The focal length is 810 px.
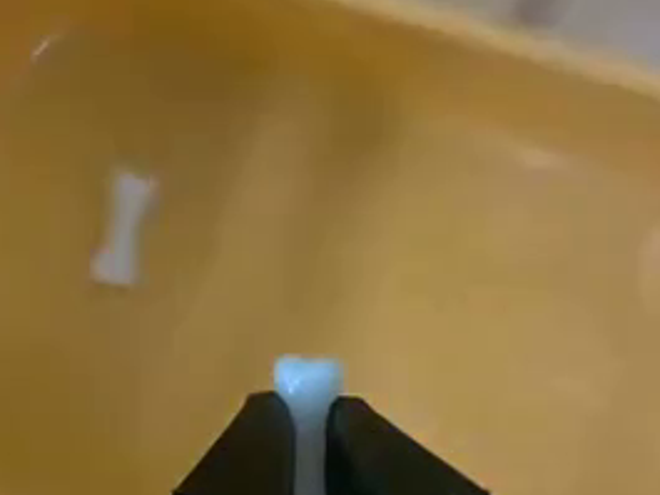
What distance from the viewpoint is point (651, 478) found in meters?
0.167

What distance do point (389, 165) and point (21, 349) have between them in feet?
0.290

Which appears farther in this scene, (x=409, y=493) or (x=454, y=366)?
(x=454, y=366)

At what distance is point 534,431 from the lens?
167mm

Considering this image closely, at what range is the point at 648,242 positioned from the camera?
0.161 meters

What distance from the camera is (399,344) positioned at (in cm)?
16.6

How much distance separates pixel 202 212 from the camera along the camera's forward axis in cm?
16.4

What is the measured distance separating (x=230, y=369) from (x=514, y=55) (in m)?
0.088

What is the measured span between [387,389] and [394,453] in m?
0.082

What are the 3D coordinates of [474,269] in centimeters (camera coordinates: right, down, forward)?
(2.8, 0.5, 16.3)

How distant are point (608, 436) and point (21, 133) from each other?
0.134 meters

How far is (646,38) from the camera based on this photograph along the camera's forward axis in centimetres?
16.0

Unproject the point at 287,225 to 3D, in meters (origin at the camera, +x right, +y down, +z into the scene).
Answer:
(-0.009, -0.004, 0.164)

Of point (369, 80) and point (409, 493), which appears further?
point (369, 80)

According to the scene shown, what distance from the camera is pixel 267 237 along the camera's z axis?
16.4 centimetres

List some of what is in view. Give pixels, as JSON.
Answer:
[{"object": "white bone trinket", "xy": [305, 376]}]

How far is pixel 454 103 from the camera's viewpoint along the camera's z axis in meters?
0.158
